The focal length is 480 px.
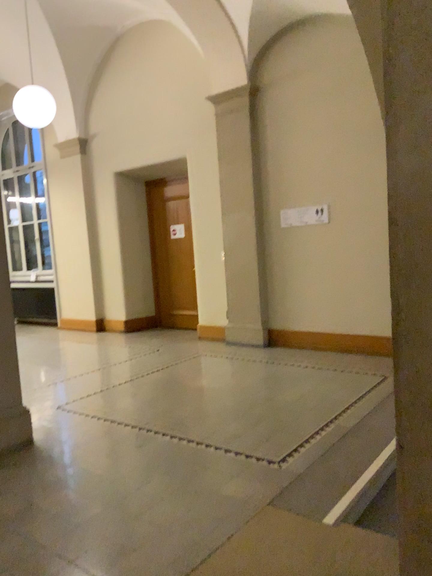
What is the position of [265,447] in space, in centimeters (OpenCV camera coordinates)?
(33, 110, 316)

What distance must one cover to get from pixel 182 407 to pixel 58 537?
5.80 ft

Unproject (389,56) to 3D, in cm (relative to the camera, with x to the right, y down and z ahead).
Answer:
(45, -58, 124)

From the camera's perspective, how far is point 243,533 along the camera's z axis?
222 centimetres

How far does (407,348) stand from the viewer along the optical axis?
1203 millimetres

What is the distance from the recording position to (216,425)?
358cm

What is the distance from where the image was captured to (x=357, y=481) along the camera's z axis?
8.52 ft

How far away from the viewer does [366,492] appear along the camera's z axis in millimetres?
2580

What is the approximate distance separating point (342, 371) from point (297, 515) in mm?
2698

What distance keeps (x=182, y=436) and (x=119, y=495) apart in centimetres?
82

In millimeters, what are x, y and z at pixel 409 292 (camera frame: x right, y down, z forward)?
(483, 27, 1187)

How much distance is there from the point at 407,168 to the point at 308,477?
2058 mm

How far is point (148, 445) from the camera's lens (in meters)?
3.28

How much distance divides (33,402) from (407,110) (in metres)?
4.00

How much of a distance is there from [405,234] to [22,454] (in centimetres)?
304

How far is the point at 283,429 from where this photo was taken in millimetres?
3453

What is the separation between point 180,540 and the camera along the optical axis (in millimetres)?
2219

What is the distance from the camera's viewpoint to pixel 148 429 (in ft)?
11.6
